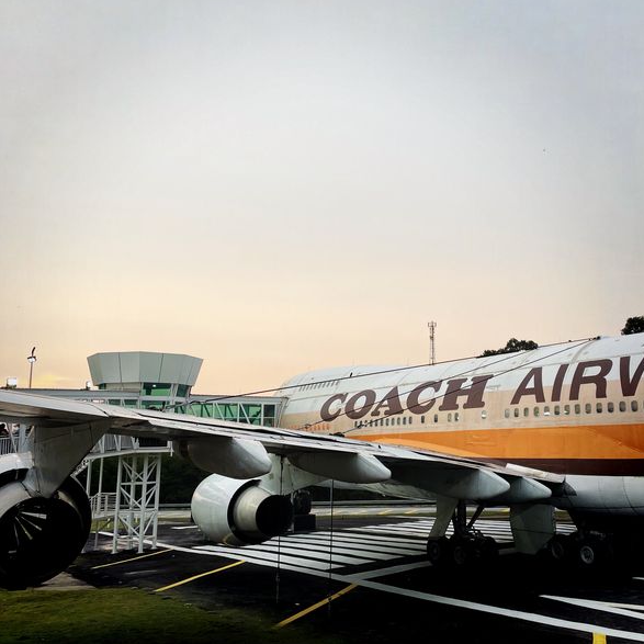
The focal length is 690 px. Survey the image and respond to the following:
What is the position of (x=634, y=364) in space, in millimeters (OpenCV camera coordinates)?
(7105, 976, 15738)

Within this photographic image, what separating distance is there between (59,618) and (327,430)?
1287 cm

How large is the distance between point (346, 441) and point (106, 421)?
6613mm

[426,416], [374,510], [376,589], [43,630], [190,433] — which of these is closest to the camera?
[190,433]

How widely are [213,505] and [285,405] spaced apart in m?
13.7

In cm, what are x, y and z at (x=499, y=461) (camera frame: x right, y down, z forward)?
(459, 361, 1786)

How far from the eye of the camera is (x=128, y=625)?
40.0 feet

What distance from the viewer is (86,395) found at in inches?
1104

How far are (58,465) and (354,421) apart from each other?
48.7ft

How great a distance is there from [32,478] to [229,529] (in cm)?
587

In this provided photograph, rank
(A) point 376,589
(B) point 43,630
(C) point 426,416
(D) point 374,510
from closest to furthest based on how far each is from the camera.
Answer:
(B) point 43,630
(A) point 376,589
(C) point 426,416
(D) point 374,510

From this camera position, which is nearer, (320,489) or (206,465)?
(206,465)

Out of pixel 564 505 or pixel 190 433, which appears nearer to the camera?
pixel 190 433

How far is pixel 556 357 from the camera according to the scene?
17.8m

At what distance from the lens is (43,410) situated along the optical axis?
8051 millimetres

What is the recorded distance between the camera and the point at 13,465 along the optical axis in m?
9.56

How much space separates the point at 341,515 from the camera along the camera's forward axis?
121ft

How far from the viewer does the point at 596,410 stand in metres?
16.1

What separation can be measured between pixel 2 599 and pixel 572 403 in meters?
13.7

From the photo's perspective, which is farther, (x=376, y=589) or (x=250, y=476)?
(x=376, y=589)

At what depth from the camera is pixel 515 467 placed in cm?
1730

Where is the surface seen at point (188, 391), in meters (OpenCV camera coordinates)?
(-9.09, 4.70, 46.68)

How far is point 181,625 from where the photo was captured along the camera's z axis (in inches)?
479
